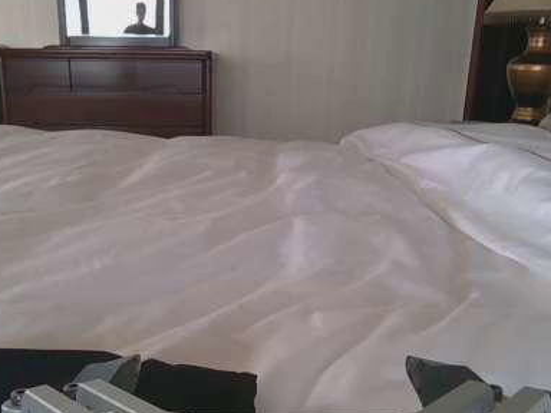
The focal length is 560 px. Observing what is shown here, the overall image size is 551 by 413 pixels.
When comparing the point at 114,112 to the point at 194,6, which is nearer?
the point at 114,112

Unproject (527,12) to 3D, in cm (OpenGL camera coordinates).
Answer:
(93.1, 71.9, -216.4)

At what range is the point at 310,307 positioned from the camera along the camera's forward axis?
20.18 inches

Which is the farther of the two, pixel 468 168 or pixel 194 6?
pixel 194 6

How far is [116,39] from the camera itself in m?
3.372

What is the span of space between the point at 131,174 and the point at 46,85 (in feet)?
7.387

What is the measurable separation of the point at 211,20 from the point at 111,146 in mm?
2327

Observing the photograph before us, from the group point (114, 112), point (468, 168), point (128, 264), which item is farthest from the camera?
point (114, 112)

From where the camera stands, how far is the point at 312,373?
1.314ft

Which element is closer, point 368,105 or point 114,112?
point 114,112

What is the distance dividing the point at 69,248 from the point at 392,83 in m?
3.190

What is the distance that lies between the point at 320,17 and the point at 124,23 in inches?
46.09

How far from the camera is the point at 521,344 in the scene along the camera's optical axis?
0.429 m

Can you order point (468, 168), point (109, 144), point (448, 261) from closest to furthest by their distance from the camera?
point (448, 261) < point (468, 168) < point (109, 144)

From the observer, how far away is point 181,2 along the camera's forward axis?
3377mm

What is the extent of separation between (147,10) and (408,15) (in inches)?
61.15

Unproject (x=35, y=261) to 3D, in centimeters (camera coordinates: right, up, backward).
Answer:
(-25.4, -5.8, -57.8)

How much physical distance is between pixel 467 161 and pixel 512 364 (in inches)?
24.68

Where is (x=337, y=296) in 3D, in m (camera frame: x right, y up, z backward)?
(0.059, -0.086, -0.537)

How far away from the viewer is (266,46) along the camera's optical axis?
346.5 centimetres

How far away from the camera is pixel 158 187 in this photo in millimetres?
948

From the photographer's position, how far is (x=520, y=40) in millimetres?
3377

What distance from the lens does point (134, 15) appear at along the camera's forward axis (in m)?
3.347
